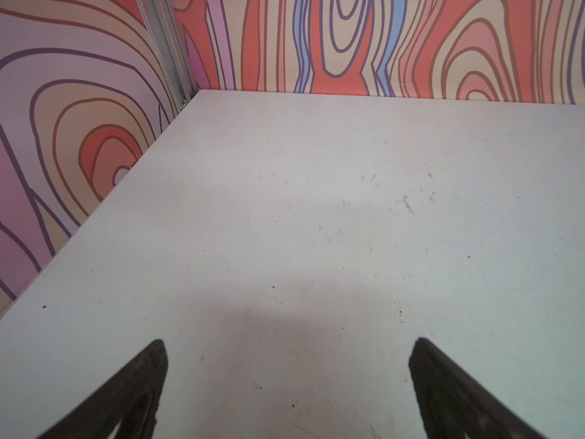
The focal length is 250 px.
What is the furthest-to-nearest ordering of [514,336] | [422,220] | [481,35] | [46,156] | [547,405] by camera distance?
1. [481,35]
2. [46,156]
3. [422,220]
4. [514,336]
5. [547,405]

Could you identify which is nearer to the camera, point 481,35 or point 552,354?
point 552,354

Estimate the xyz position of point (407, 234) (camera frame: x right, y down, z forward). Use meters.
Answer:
(0.099, 0.012, 0.215)

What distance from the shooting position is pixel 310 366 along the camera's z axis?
156 millimetres

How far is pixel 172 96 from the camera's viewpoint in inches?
16.93

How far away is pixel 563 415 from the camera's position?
138 mm

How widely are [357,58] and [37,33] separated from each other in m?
0.381

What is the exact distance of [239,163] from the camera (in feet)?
0.933

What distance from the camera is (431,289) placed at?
184 millimetres

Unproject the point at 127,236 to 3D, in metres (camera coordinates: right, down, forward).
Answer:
(-0.153, 0.015, 0.224)

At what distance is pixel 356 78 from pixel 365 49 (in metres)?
0.038

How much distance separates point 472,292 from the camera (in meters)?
0.181

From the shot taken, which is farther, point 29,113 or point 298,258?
point 29,113

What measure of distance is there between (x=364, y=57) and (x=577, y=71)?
283mm

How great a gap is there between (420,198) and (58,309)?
0.319 metres

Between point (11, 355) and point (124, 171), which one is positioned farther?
point (124, 171)

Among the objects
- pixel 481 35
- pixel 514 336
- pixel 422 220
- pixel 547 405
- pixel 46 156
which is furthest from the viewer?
pixel 481 35

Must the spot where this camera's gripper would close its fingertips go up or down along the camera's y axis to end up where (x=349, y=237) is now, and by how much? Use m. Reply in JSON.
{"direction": "up", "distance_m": 0.035}

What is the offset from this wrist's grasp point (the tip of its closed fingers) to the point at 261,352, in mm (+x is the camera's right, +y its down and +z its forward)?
(-18, 32, 67)

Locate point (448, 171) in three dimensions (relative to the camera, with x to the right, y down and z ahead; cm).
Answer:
(16.4, -4.7, 26.1)

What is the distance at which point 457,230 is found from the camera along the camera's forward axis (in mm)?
215

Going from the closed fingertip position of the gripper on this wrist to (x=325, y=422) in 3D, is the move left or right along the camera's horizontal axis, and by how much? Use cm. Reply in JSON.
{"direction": "right", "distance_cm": 2.1}

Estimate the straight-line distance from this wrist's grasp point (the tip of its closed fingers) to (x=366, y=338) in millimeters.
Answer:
91

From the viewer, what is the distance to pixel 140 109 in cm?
36.8

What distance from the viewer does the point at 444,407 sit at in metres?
0.073

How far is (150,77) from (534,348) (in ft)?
1.703

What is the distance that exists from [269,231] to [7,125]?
0.853 feet
